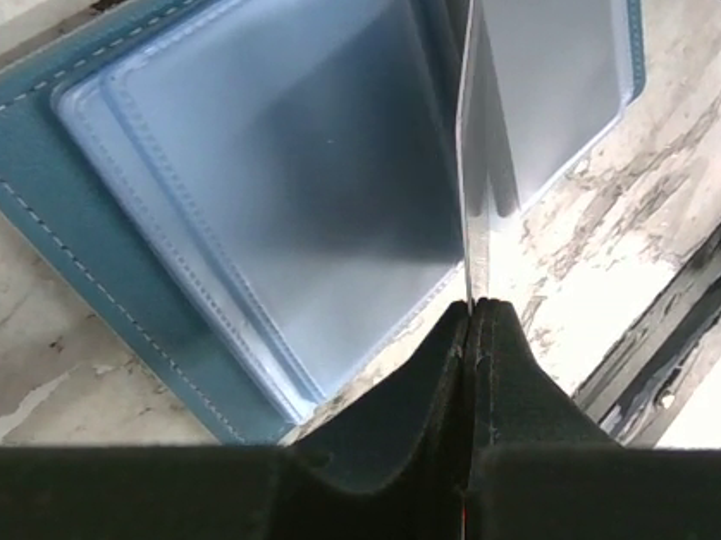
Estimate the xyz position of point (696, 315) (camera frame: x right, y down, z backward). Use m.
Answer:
(0.171, 0.024, -0.360)

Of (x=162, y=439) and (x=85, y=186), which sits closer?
(x=85, y=186)

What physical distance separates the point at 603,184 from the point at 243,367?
144 mm

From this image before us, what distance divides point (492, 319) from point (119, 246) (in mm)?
62

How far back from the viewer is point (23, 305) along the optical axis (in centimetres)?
13.7

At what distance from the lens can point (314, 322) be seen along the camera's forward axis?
0.161m

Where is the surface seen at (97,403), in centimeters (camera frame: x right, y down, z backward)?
(-4.9, 2.5, -15.6)

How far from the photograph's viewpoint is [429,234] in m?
0.176

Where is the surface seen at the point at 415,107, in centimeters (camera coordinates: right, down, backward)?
(1.2, -3.5, -15.7)

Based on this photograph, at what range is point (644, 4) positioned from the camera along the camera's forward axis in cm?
21.1

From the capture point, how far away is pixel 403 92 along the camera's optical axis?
6.02 inches

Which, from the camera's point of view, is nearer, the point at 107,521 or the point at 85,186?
the point at 107,521

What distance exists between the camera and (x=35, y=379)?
0.475 ft

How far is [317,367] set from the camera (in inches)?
6.56

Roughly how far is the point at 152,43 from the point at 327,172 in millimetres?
43

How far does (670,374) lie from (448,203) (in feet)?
0.789

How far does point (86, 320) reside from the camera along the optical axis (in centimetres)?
14.6

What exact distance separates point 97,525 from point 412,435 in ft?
0.164

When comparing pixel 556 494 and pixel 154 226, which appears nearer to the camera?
pixel 556 494

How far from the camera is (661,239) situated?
0.294 meters

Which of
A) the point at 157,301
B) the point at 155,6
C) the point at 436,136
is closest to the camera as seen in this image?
the point at 155,6

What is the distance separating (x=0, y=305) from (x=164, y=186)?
3.4 centimetres

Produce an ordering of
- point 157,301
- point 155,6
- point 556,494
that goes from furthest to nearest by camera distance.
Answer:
1. point 157,301
2. point 155,6
3. point 556,494
